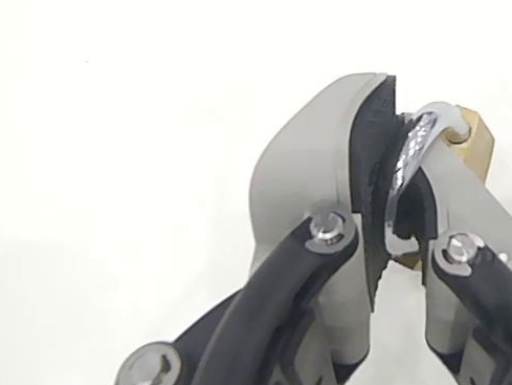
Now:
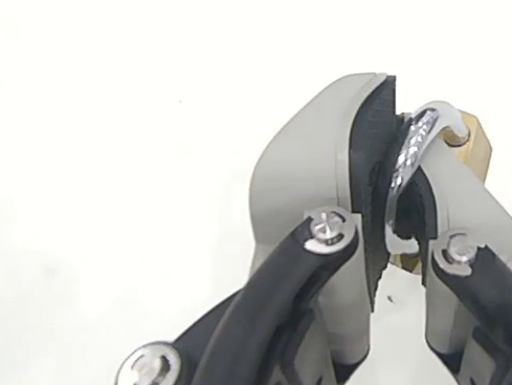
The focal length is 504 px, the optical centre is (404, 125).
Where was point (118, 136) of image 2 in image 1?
[27, 109]
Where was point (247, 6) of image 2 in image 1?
out of view
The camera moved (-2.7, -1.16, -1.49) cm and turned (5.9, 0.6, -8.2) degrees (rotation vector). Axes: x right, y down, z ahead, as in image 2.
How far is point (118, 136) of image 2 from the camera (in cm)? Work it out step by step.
In image 1: (27, 109)
Lens distortion: too large to triangulate
Depth ≈ 18.9 cm
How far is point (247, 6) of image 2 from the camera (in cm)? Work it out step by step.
In image 1: out of view, so can't triangulate
Depth ≈ 20.6 cm
